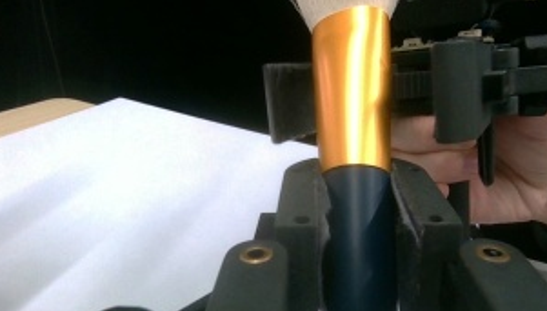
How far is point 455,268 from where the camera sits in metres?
0.062

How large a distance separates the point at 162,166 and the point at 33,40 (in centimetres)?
106.2

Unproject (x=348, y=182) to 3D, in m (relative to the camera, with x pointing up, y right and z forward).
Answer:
(-0.006, 0.015, 0.080)

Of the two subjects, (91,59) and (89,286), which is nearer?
(89,286)

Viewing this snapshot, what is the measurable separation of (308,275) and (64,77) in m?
1.423

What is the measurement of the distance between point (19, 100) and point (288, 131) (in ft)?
4.631

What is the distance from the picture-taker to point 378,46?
0.089 metres

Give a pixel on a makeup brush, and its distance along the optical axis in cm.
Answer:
(351, 97), 8.4 cm

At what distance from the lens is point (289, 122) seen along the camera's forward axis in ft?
0.403

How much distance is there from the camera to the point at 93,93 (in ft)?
4.145

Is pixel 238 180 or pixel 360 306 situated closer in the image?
pixel 360 306

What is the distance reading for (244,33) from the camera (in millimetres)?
908

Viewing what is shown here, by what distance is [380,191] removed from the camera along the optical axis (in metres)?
0.079

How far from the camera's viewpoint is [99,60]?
1194 millimetres

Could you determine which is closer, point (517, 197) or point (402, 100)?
point (402, 100)

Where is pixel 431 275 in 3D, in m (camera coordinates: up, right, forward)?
(-0.021, 0.028, 0.067)

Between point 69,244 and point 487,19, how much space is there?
0.995ft

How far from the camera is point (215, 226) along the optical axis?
338mm
